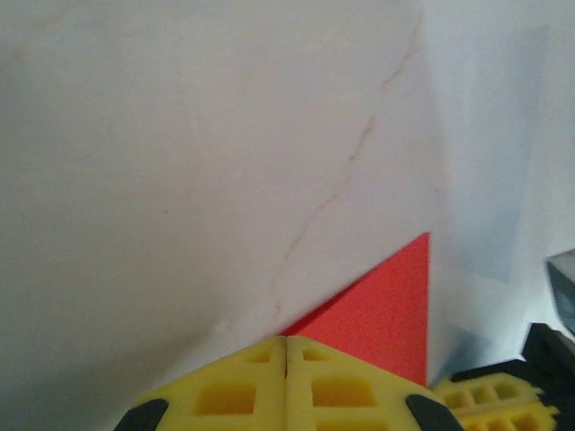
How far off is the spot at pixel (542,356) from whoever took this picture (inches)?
The range from the camera to the spot at pixel (542,356) is 8.1 inches.
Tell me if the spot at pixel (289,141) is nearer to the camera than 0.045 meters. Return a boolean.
false
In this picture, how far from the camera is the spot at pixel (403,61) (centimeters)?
The camera is separated from the spot at pixel (403,61) by 12.9 centimeters.
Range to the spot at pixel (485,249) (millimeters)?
Measured from the camera, the spot at pixel (485,249) is 218 millimeters away.
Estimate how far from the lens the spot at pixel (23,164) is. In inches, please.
The estimated depth of the spot at pixel (23,164) from the camera is 2.5 inches.
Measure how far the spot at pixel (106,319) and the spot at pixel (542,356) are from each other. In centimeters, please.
The distance from the spot at pixel (106,319) to the spot at pixel (542,356) is 22.3 centimeters.
